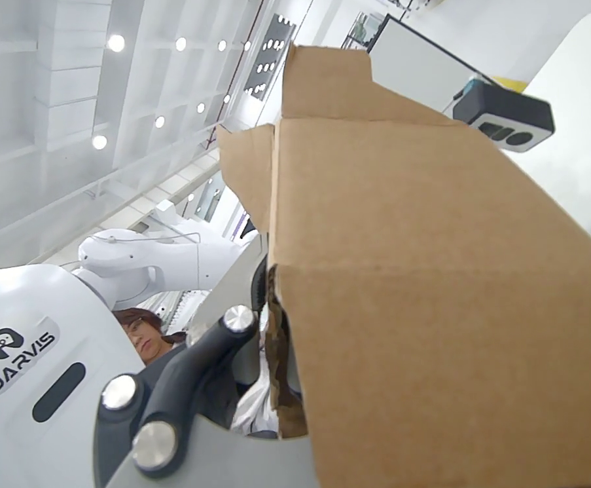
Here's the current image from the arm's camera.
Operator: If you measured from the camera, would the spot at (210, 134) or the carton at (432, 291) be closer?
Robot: carton at (432, 291)
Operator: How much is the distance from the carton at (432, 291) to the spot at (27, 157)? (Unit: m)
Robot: 5.39
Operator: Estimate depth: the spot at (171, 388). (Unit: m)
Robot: 0.07
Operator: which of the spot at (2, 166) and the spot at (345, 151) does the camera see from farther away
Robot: spot at (2, 166)
